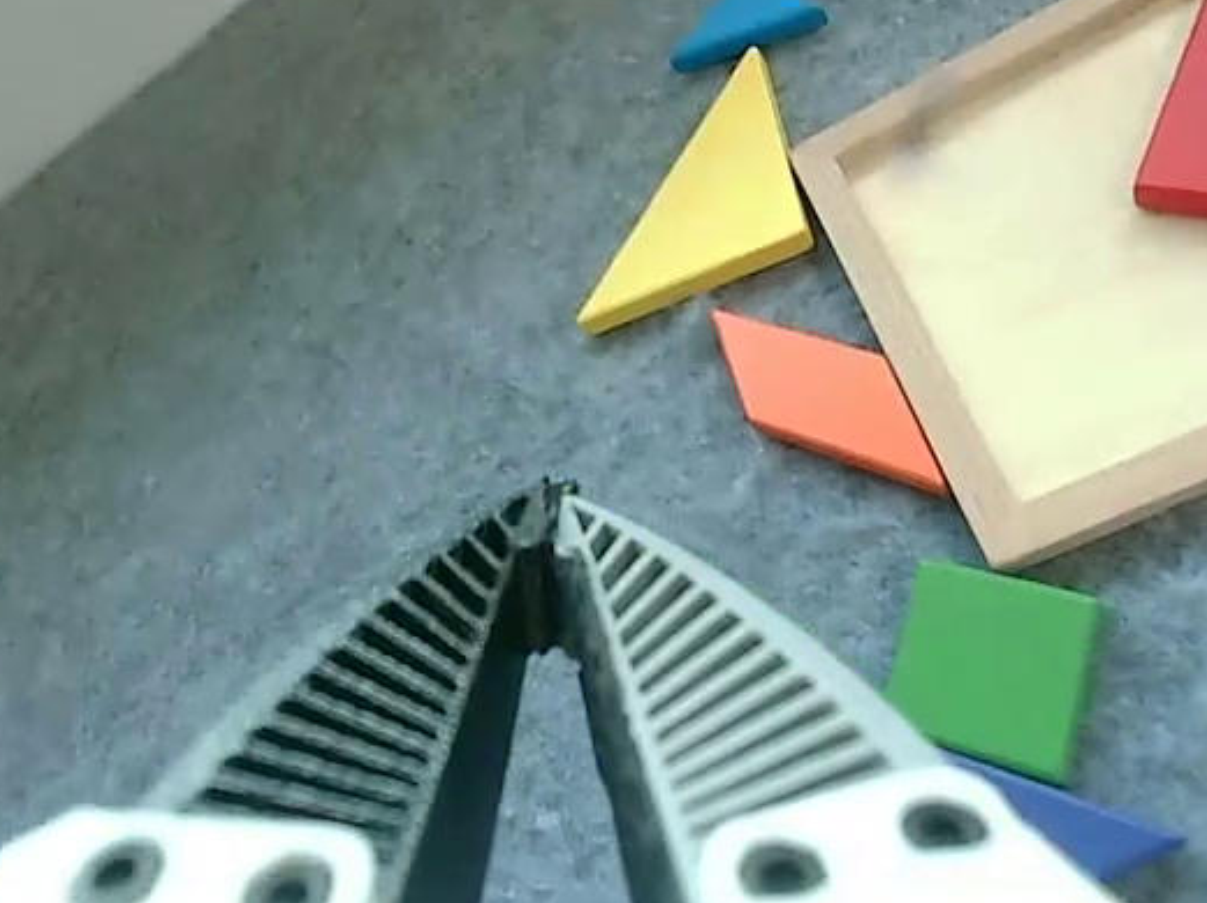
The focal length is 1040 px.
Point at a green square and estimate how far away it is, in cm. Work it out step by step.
Pixel: (992, 661)
Edge pixels: (973, 752), (1016, 579)
Apparent size = √((1016 − 973)² + (752 − 579)²) = 178 px
Actual size ≈ 3.4 cm
Depth = focal length × actual size ÷ apparent size = 1040 × 3.4 ÷ 178 = 19.9 cm
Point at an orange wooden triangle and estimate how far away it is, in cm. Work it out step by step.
Pixel: (823, 394)
Edge pixels: (814, 450), (848, 346)
Apparent size = √((848 − 814)² + (450 − 346)²) = 109 px
Actual size ≈ 2.6 cm
Depth = focal length × actual size ÷ apparent size = 1040 × 2.6 ÷ 109 = 24.8 cm
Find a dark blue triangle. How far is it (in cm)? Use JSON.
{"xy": [756, 12], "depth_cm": 30.6}
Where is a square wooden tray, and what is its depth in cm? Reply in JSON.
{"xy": [1101, 357], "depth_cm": 22.5}
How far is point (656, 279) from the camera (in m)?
0.280
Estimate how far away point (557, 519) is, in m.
0.121
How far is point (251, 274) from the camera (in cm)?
38.2
